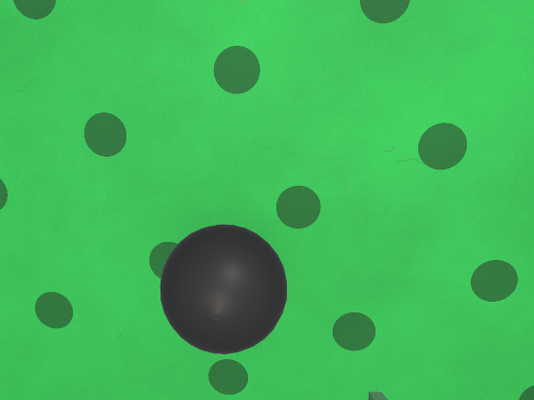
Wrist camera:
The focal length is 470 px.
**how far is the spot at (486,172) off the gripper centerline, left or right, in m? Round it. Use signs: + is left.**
-0.11

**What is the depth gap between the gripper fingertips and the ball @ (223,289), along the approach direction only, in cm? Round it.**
2

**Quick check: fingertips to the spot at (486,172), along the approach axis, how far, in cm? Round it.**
5

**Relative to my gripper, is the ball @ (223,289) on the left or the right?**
right

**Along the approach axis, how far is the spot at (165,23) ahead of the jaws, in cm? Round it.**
6

